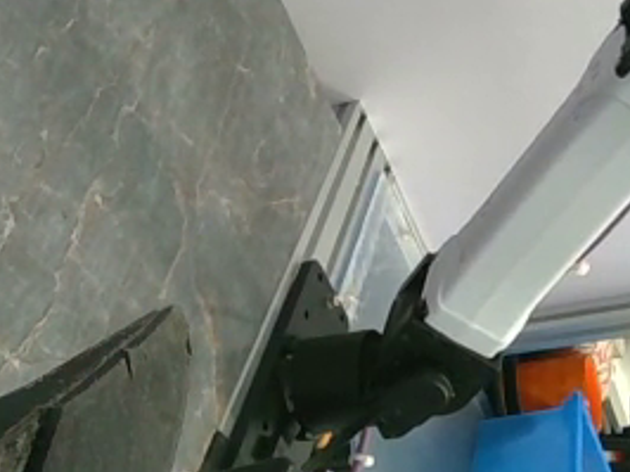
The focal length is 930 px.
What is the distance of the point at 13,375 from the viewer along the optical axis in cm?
42.5

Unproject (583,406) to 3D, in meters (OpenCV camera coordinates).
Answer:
(0.271, 0.172, 0.915)

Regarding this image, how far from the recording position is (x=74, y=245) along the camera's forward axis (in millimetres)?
476

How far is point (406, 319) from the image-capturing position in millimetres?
540

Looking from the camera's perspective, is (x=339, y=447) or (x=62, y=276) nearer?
(x=62, y=276)

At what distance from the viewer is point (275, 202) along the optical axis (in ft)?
2.20

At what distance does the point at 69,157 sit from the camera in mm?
484

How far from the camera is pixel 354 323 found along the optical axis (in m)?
0.74

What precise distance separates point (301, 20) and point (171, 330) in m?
0.68

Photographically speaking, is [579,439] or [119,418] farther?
[579,439]

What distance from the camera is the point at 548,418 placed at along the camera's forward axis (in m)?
0.92

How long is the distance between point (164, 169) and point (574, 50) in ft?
1.26

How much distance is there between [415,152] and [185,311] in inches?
14.83

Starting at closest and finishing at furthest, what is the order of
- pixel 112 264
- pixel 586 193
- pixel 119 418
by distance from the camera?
pixel 119 418 < pixel 586 193 < pixel 112 264

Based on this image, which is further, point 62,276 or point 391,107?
point 391,107

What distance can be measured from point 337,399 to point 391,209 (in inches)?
12.14

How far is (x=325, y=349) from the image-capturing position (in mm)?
603

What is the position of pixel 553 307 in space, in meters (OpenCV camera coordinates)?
(0.251, 0.075, 0.957)

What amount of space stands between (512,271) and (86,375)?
1.344 feet

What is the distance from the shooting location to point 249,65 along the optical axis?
67.3 centimetres

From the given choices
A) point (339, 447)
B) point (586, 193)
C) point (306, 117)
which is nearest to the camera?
point (586, 193)

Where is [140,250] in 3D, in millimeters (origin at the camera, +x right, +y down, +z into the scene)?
(-93, 7, 523)

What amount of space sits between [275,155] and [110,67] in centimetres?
18.2
